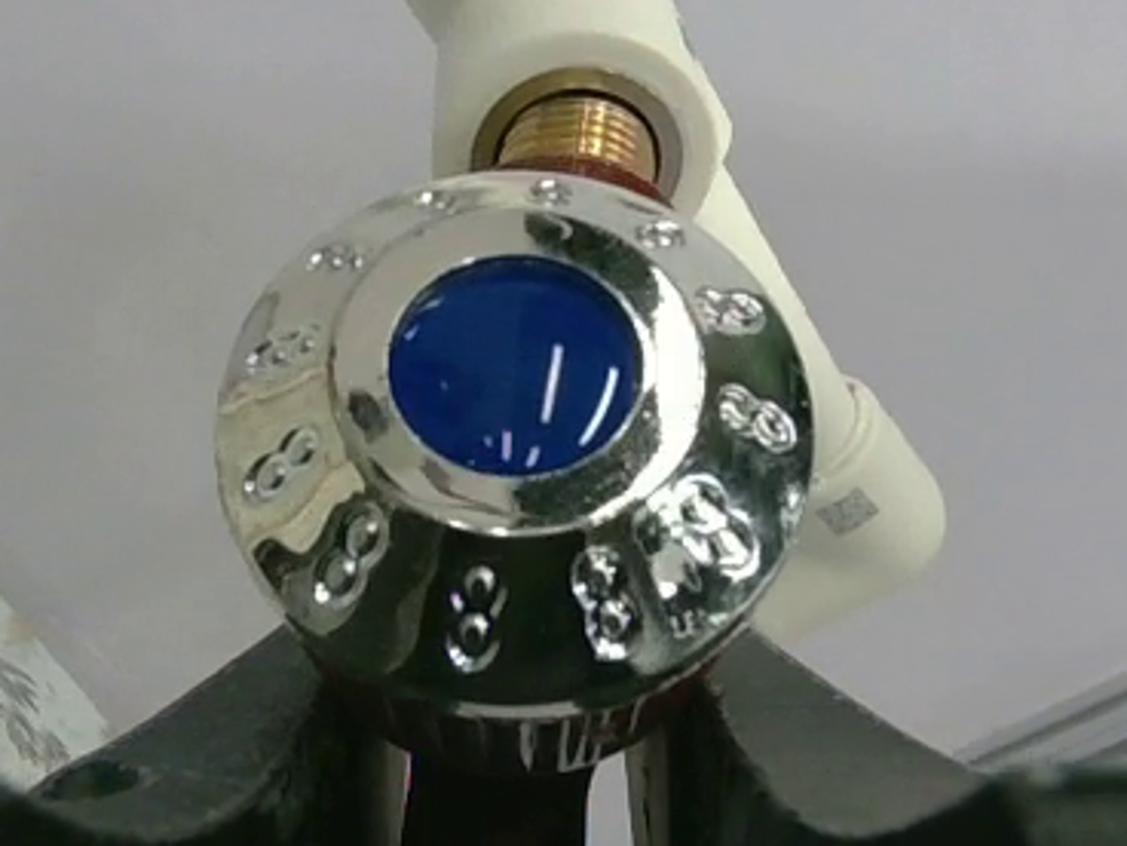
The width across the domed chrome cap works out to 4.1 cm.
The domed chrome cap sits 7.9 cm from the camera.
